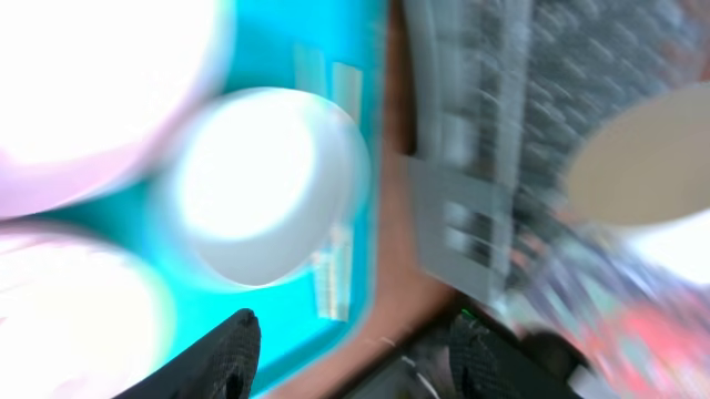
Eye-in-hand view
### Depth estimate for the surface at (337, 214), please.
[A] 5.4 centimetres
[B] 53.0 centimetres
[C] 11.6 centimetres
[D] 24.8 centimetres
[D] 24.8 centimetres

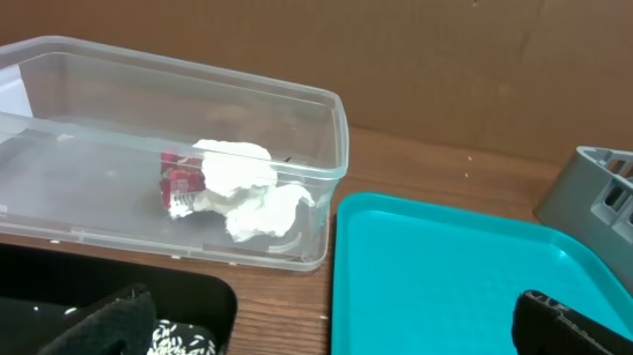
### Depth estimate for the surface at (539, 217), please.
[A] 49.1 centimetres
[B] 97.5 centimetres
[A] 49.1 centimetres

